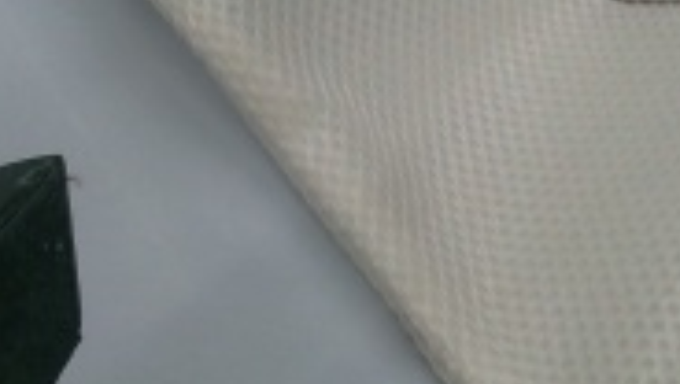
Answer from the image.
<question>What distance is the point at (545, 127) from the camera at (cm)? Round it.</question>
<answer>Roughly 21 cm</answer>
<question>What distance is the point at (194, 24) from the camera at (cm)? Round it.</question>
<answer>Roughly 19 cm</answer>
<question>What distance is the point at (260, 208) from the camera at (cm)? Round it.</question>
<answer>Roughly 20 cm</answer>
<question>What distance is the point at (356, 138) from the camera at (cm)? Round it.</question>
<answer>Roughly 19 cm</answer>
